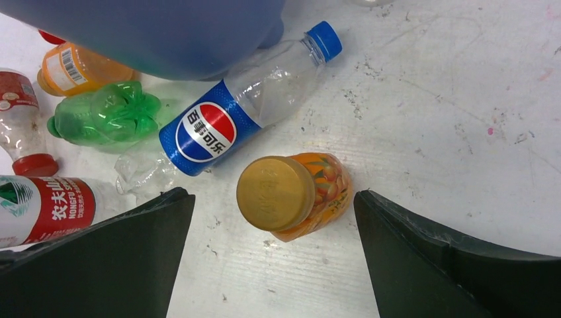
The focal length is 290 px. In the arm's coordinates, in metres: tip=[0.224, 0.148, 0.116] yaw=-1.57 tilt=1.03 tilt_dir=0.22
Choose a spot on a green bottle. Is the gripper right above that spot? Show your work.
Green bottle: at (106, 117)
Spot straight below the gripper: (272, 193)
Offset right in the image ≈ -0.186 m
Offset up in the image ≈ 0.070 m
Image right, in the arm's axes = (cos(yaw), sin(yaw)) = (cos(-1.57), sin(-1.57)) = (0.001, -1.000)
Image up, in the arm's axes = (-sin(yaw), cos(yaw)) = (1.000, 0.001)
Move = offset right × image right + offset up × image up = -0.186 × (0.001, -1.000) + 0.070 × (1.000, 0.001) = (0.070, 0.186) m
Target = tip + move = (0.224, 0.148) + (0.070, 0.186) = (0.294, 0.334) m
Length of the move = √(0.070² + 0.186²) = 0.199 m
Lined up (within 0.02 m)? 0.199 ≥ 0.02, so no
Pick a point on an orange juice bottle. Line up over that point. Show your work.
Orange juice bottle: at (77, 71)
Spot straight below the gripper: (272, 193)
Offset right in the image ≈ -0.233 m
Offset up in the image ≈ 0.123 m
Image right, in the arm's axes = (cos(yaw), sin(yaw)) = (cos(-1.57), sin(-1.57)) = (0.001, -1.000)
Image up, in the arm's axes = (-sin(yaw), cos(yaw)) = (1.000, 0.001)
Move = offset right × image right + offset up × image up = -0.233 × (0.001, -1.000) + 0.123 × (1.000, 0.001) = (0.123, 0.233) m
Target = tip + move = (0.224, 0.148) + (0.123, 0.233) = (0.347, 0.381) m
Length of the move = √(0.123² + 0.233²) = 0.263 m
Lined up before the move (within 0.02 m)? 0.263 ≥ 0.02, so no
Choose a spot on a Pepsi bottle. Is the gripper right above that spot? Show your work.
Pepsi bottle: at (260, 94)
Spot straight below the gripper: (272, 193)
Offset right in the image ≈ -0.037 m
Offset up in the image ≈ 0.081 m
Image right, in the arm's axes = (cos(yaw), sin(yaw)) = (cos(-1.57), sin(-1.57)) = (0.001, -1.000)
Image up, in the arm's axes = (-sin(yaw), cos(yaw)) = (1.000, 0.001)
Move = offset right × image right + offset up × image up = -0.037 × (0.001, -1.000) + 0.081 × (1.000, 0.001) = (0.081, 0.037) m
Target = tip + move = (0.224, 0.148) + (0.081, 0.037) = (0.305, 0.185) m
Length of the move = √(0.081² + 0.037²) = 0.089 m
Lined up (within 0.02 m)? 0.089 ≥ 0.02, so no
